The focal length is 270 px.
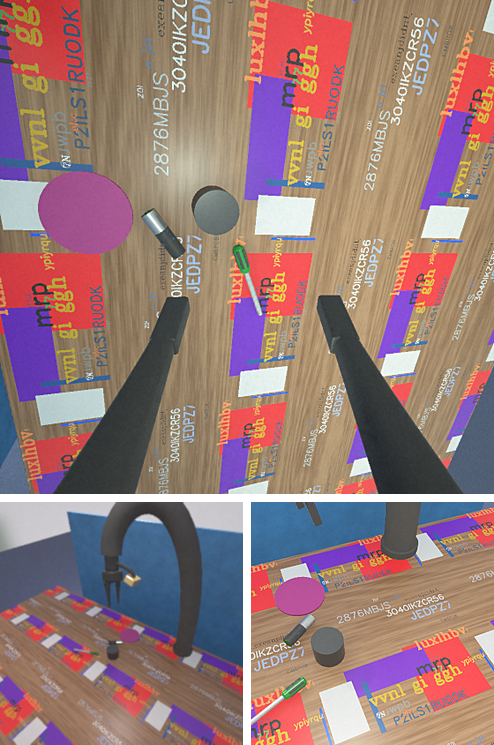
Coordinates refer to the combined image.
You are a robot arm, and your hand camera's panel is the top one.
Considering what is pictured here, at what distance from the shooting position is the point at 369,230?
1.482ft

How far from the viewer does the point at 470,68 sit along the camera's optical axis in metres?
0.404

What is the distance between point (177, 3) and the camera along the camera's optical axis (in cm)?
29.3

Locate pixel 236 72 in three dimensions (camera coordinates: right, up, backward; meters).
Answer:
(-0.013, 0.213, -0.329)

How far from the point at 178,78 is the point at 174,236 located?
0.190m

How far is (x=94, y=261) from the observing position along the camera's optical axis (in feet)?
1.175

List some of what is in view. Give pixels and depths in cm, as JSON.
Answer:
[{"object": "cylinder", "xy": [214, 210], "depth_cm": 32.8}, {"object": "screwdriver", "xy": [244, 269], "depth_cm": 39.8}, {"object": "battery", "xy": [163, 233], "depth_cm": 34.8}, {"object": "coaster", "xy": [86, 212], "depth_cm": 33.3}]

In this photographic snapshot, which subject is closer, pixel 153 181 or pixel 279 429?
pixel 153 181

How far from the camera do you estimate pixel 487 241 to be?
20.88 inches

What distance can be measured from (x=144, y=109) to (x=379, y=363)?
2.043 feet

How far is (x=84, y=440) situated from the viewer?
44.4 centimetres

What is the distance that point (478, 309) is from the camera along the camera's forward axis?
591 millimetres

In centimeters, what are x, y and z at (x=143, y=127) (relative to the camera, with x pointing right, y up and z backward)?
(-12.4, 14.3, -32.3)

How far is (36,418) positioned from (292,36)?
25.46 inches

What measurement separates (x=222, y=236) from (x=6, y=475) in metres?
1.751

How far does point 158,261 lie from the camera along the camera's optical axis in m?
0.379

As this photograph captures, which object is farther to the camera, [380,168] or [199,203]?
[380,168]
